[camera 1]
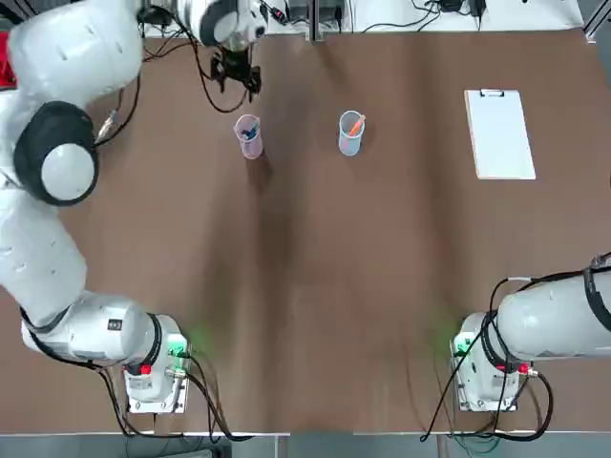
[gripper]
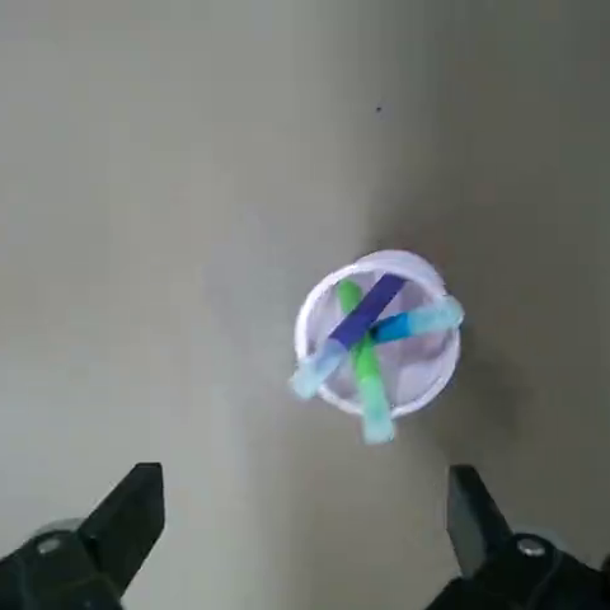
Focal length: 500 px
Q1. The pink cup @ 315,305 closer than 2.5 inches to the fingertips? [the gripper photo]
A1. no

